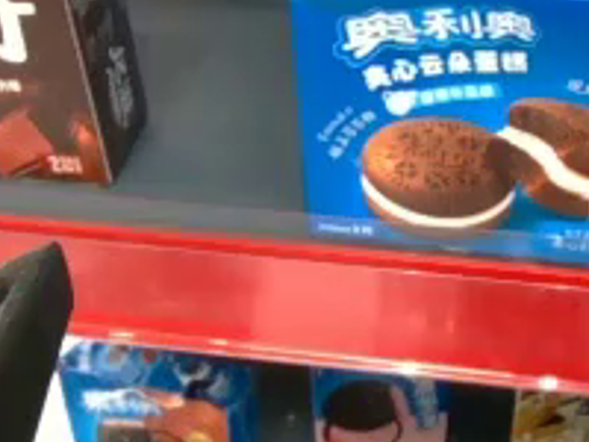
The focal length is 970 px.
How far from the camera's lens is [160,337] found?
34.2cm

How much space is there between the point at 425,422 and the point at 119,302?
1.226ft

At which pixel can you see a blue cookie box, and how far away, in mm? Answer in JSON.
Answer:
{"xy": [508, 57], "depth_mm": 258}

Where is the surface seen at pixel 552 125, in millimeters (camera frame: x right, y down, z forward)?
(72, -27, 267)

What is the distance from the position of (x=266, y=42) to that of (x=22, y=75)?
0.114 meters

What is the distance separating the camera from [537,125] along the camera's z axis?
268 mm

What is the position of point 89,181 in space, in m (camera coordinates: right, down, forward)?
(-0.070, -0.013, 0.344)

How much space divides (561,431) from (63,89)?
43.5cm

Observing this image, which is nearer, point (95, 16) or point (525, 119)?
point (525, 119)

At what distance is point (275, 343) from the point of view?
33.0 cm

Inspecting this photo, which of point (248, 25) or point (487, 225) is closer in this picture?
point (487, 225)

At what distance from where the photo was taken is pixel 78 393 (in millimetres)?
675

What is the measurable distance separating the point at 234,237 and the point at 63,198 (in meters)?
0.063

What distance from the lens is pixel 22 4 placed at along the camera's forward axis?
308mm

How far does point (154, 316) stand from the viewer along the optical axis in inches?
13.32

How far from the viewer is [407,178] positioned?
0.291m

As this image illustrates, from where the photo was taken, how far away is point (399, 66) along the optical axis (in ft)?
0.879

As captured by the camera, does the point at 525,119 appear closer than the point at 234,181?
Yes
